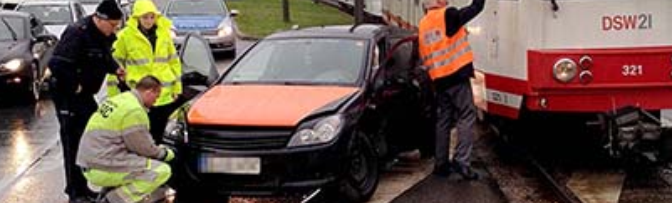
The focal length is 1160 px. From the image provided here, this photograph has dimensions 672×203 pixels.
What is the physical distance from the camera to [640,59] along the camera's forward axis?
32.3 ft

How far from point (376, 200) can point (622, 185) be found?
212 cm

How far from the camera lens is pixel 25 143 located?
13.1 m

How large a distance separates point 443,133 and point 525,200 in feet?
4.32

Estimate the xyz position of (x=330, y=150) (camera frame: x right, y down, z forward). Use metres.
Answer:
(-0.04, 0.37, 8.89)

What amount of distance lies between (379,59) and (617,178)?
237 cm

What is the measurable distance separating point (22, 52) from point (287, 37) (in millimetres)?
7319

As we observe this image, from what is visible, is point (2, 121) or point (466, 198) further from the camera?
point (2, 121)

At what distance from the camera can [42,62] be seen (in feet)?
58.9

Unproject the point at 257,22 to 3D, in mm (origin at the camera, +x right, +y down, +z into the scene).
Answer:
(-2635, -2637, 39098)

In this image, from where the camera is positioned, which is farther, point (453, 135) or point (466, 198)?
point (453, 135)

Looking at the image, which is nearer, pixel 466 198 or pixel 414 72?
pixel 466 198

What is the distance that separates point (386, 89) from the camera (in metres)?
10.3

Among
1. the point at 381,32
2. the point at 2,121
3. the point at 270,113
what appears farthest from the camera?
the point at 2,121

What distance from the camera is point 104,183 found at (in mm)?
7226

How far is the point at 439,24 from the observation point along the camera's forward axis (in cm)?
1017

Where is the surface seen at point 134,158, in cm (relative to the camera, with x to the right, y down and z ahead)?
(-124, 35, 723)

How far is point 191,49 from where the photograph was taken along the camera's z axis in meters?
12.2

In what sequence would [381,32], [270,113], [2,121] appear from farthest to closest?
[2,121]
[381,32]
[270,113]

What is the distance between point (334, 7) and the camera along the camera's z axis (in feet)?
170

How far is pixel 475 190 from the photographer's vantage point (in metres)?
9.70

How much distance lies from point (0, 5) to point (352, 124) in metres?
30.2

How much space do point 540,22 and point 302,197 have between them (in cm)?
255
